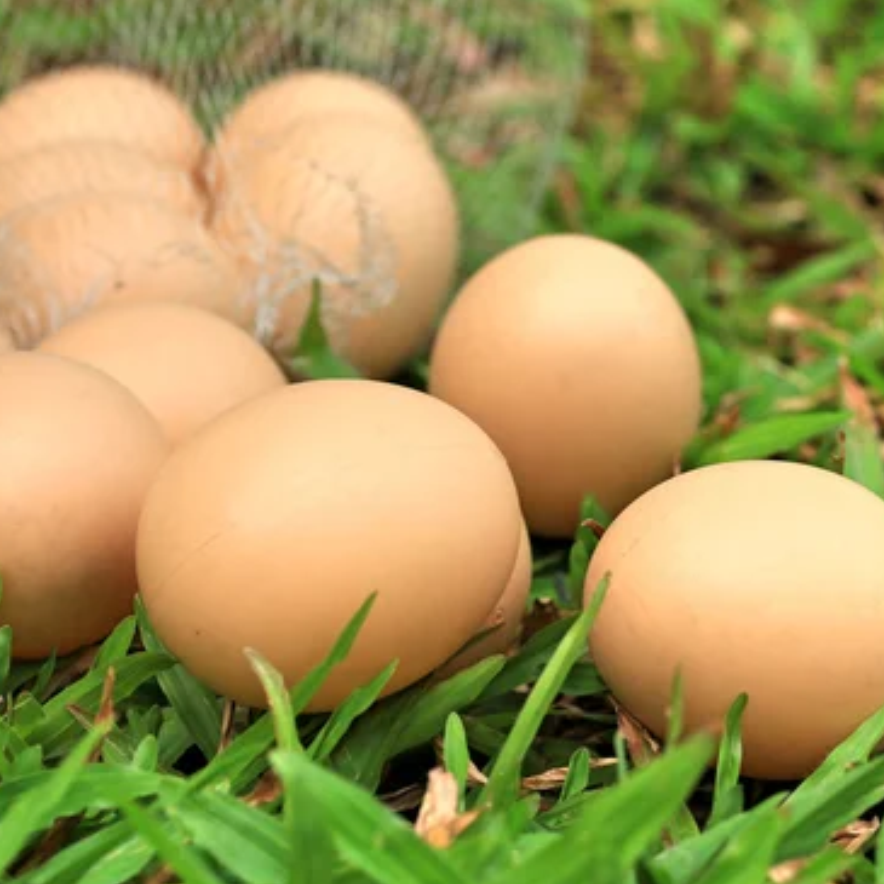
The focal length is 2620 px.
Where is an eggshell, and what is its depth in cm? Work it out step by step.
Position in the image: (328, 536)
Endpoints: (144, 580), (512, 492)
Apparent size = sqrt((512 - 144)^2 + (580 - 492)^2) = 378 px
Physical size ≈ 5.5 cm
Distance from the camera = focal length * physical size / apparent size = 2620 * 5.5 / 378 = 38.1 cm
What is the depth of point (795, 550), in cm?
38.6
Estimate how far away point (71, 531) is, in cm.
40.0
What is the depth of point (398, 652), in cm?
38.7
